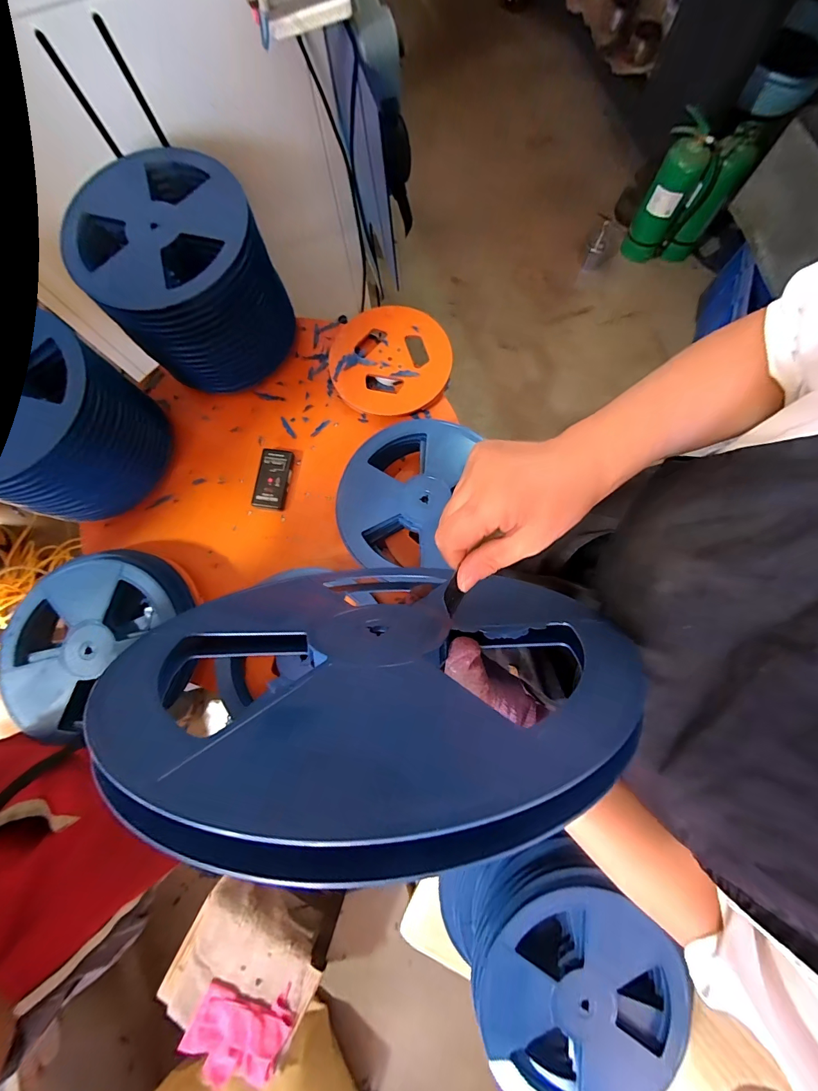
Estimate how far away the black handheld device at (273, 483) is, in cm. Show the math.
Endpoints: (279, 449), (266, 509)
Actual size ≈ 13.5 cm
Size in pixels = √((279 − 266)² + (509 − 449)²) = 61 px
Focal length ≈ 400 px
Depth = focal length × actual size / size in pixels = 400 × 13.5 / 61 = 88.5 cm
